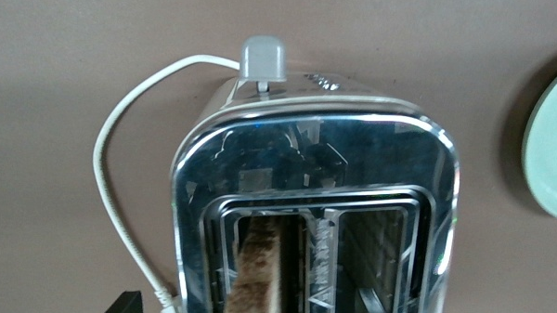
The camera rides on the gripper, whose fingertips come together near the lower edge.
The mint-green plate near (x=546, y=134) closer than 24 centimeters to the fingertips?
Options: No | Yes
No
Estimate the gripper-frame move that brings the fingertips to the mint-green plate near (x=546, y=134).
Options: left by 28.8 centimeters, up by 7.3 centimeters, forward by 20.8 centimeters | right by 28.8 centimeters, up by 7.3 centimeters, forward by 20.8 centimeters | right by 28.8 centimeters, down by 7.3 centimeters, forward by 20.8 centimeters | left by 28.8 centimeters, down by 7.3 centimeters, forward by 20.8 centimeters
right by 28.8 centimeters, up by 7.3 centimeters, forward by 20.8 centimeters
